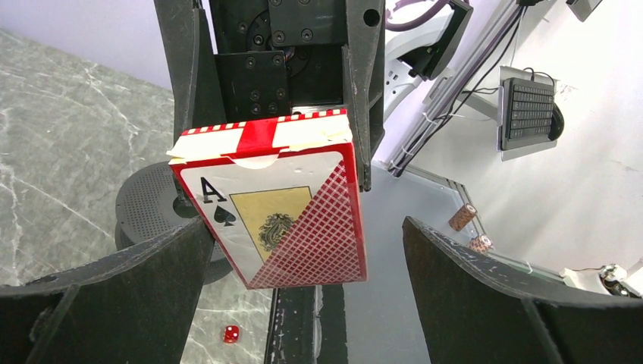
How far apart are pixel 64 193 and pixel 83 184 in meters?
0.031

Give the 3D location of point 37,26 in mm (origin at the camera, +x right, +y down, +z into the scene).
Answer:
(-625, -347, 716)

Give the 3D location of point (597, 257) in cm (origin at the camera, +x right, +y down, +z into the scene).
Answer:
(112.5, 29.8, 131.6)

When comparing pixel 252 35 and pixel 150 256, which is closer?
pixel 150 256

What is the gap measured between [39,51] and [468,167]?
1.171m

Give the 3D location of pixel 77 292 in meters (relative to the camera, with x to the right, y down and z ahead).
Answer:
(-0.049, 0.022, 0.066)

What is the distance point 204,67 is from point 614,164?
1.334 meters

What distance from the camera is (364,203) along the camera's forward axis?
0.782 meters

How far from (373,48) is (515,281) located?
11.1 cm

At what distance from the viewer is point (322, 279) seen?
162 mm

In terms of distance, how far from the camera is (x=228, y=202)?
0.126 m

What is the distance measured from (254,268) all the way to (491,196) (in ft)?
3.821

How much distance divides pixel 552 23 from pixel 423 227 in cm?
92.1

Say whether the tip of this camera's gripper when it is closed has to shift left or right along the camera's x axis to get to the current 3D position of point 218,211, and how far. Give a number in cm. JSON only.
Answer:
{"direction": "left", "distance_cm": 3.4}

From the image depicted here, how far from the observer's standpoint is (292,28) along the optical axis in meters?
0.176

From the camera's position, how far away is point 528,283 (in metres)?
0.075

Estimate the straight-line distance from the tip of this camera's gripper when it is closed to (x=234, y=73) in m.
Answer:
0.098

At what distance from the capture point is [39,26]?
28.19 inches

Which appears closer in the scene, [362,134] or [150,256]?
[150,256]

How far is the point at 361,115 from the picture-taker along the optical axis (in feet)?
0.440

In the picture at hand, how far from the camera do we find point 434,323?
107 mm

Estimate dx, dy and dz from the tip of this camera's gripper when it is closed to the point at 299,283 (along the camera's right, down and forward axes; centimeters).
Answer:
(-0.5, 3.3, 1.6)

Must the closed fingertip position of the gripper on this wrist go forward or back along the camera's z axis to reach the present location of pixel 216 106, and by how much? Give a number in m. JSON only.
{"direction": "forward", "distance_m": 0.027}

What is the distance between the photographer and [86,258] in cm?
44.0

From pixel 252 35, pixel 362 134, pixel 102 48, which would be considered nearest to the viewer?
pixel 362 134

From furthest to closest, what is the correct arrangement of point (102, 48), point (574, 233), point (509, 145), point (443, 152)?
1. point (574, 233)
2. point (443, 152)
3. point (102, 48)
4. point (509, 145)

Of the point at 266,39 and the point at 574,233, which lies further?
the point at 574,233
